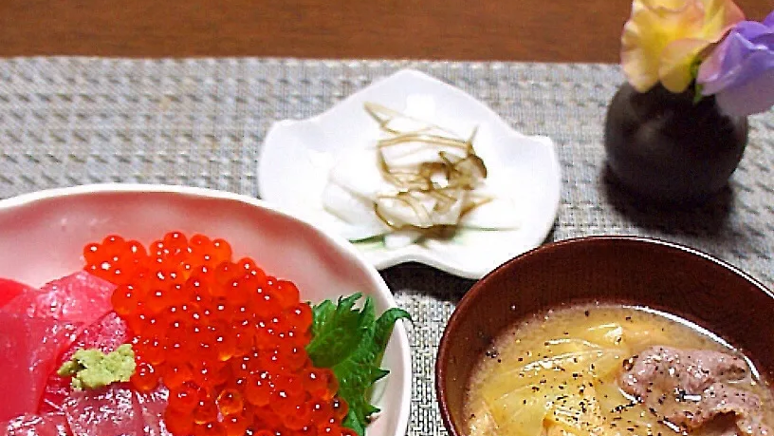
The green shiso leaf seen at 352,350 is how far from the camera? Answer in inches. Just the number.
17.2
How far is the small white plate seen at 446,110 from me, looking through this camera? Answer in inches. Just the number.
21.8
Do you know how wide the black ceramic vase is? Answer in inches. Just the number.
1.9
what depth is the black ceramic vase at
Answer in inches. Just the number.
19.8
